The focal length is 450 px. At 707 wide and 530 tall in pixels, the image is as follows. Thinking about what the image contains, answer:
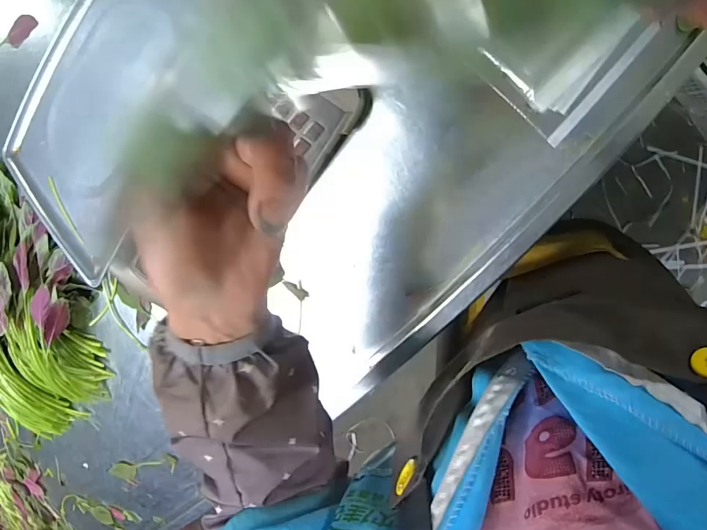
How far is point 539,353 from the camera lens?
0.780ft

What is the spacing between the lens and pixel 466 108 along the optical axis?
16.88 inches

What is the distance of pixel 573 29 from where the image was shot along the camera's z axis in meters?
0.374

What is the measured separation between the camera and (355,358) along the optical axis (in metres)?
0.518

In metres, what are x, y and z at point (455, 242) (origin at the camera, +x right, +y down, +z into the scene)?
(0.106, -0.023, 0.462)

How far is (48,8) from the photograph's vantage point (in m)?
0.519

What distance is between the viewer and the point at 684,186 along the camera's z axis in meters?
1.033

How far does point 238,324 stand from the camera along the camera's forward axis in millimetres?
215

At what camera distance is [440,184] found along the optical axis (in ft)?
1.487

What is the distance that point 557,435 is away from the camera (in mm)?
200

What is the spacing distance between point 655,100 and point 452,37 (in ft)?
0.720

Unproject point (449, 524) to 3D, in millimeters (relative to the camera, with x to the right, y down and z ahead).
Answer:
(43, 128, 190)

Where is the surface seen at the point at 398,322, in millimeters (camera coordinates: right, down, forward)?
(49, 63, 493)
